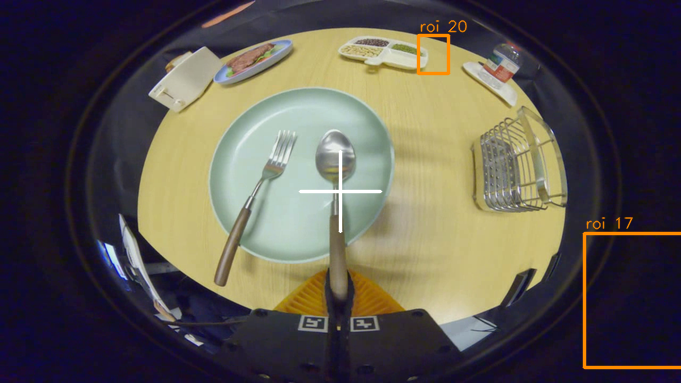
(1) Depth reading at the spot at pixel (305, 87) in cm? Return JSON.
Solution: {"estimate_cm": 15.6}
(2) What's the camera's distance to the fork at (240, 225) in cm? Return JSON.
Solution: {"estimate_cm": 13.9}
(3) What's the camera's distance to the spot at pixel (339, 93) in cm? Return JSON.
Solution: {"estimate_cm": 15.5}
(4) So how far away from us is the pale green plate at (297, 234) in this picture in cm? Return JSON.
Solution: {"estimate_cm": 16.1}
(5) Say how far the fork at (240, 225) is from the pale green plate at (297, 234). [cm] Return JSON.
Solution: {"estimate_cm": 5.9}
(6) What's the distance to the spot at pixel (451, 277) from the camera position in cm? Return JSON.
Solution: {"estimate_cm": 14.3}
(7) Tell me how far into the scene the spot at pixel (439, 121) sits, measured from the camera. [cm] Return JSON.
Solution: {"estimate_cm": 17.4}
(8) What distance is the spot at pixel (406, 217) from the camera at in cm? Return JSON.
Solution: {"estimate_cm": 16.2}
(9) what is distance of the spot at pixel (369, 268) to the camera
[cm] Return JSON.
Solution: {"estimate_cm": 15.7}
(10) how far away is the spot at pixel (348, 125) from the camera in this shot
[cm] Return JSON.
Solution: {"estimate_cm": 17.1}
